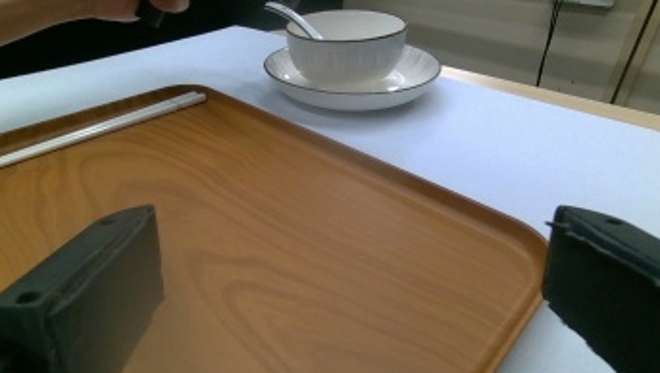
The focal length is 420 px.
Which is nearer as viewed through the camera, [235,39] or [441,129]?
[441,129]

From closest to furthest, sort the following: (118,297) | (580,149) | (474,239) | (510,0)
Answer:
(118,297), (474,239), (580,149), (510,0)

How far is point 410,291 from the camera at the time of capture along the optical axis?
0.213 m

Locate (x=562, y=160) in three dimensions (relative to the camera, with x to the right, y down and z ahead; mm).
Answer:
(180, -20, 330)

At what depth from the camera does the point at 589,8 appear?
126.1cm

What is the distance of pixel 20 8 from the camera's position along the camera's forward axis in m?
0.311

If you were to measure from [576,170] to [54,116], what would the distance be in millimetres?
458

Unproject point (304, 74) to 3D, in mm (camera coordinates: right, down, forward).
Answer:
(-24, -108, 404)

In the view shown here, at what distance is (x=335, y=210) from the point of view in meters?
0.268

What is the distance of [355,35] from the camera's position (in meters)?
0.441

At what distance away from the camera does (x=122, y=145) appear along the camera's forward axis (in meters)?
0.337

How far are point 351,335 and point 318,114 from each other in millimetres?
251

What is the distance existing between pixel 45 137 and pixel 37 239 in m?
0.141

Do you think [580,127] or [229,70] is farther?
[229,70]

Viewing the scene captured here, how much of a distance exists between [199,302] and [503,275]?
15.8cm

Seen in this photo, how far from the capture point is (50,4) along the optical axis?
1.064 feet

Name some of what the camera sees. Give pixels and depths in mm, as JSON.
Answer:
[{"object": "bowl", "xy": [345, 45], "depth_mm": 356}, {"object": "tray", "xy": [274, 243], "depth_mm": 241}]

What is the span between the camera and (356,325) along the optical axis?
19.5cm
